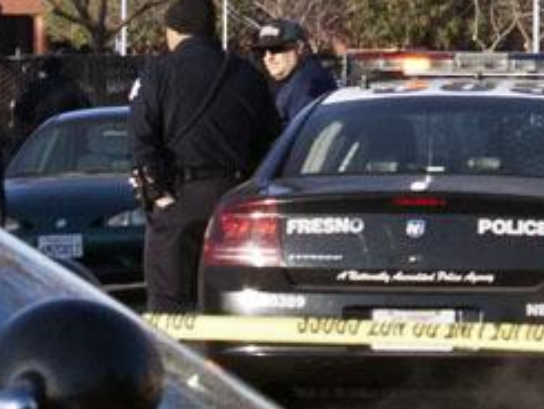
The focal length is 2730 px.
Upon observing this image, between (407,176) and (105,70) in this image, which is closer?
(407,176)

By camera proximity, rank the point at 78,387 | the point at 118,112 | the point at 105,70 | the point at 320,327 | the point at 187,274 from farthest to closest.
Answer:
1. the point at 105,70
2. the point at 118,112
3. the point at 187,274
4. the point at 320,327
5. the point at 78,387

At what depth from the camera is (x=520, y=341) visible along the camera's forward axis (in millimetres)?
9375

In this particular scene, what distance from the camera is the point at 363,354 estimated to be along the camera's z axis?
1070cm

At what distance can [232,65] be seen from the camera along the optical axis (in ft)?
41.1

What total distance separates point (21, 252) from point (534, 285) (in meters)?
7.00

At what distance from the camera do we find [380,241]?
426 inches

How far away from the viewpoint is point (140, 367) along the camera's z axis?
2990 mm

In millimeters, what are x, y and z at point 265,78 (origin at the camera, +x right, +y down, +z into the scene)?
(-30, -588, 12848)

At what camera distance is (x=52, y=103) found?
25079 mm

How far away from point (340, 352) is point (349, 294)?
0.83 ft

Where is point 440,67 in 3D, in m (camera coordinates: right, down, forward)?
(0.95, -0.77, 15.38)

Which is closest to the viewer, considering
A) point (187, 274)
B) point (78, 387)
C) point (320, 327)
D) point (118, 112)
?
point (78, 387)

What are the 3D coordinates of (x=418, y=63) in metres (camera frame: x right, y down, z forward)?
(0.84, -0.81, 15.63)

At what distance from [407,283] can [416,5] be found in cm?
6596

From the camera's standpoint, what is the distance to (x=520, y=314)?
10.8 m

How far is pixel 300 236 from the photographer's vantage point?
1093cm

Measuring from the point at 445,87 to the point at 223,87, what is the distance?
40.1 inches

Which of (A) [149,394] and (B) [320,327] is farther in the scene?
(B) [320,327]

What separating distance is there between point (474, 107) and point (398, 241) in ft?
3.59

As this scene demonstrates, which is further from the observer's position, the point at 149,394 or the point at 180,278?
the point at 180,278

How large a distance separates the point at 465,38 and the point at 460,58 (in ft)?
203

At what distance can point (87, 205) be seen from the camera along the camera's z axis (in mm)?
18304
